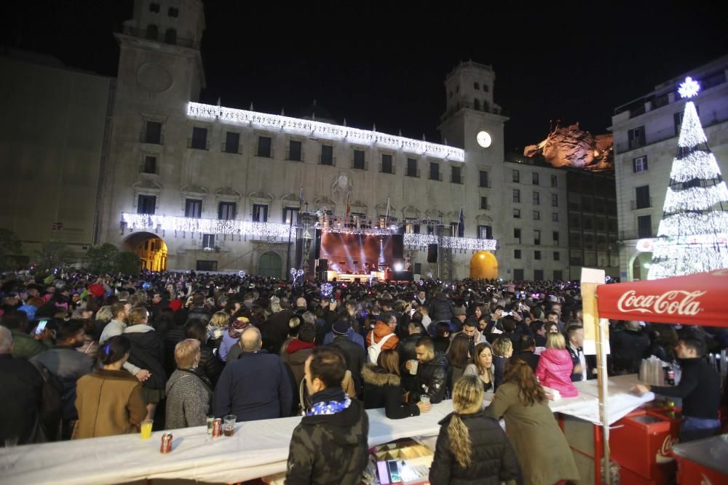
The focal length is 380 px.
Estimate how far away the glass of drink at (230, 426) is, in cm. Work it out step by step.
Endpoints: (229, 414), (228, 436)
Real size ≈ 18.5 cm
Apparent size = √((229 - 228)² + (436 - 414)²) = 22 px
Depth = focal length · real size / apparent size = 380 · 18.5 / 22 = 319.5 cm
